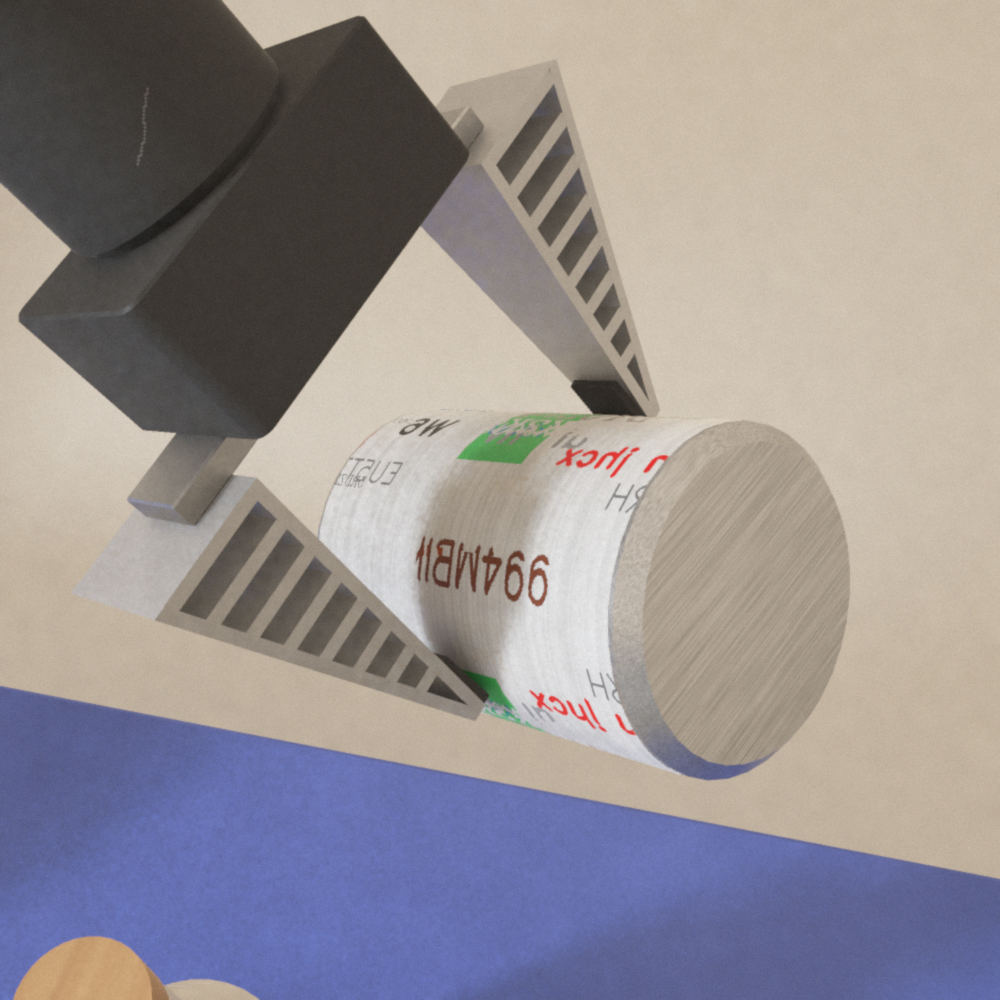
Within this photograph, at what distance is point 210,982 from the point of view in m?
0.366

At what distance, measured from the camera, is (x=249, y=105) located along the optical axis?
0.720ft

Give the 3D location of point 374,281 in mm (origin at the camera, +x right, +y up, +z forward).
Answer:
(-23, 39, 238)

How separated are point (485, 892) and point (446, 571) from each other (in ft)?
0.904

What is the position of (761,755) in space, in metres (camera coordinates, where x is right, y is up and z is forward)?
(0.054, -0.053, 0.273)

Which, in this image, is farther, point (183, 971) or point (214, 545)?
point (183, 971)

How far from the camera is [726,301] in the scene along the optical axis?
189.6 cm

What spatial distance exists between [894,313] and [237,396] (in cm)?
177.3

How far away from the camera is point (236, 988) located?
367 millimetres

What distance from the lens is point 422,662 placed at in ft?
0.890

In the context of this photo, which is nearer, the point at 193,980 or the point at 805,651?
the point at 805,651

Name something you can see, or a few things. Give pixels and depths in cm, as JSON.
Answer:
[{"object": "can", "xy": [608, 573], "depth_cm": 24.8}]

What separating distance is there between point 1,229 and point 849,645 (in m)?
1.407

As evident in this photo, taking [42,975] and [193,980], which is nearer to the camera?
[42,975]

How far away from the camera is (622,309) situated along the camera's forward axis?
29.9 centimetres

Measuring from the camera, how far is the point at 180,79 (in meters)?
0.211

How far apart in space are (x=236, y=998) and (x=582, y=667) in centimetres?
16.8

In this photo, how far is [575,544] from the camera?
257 millimetres
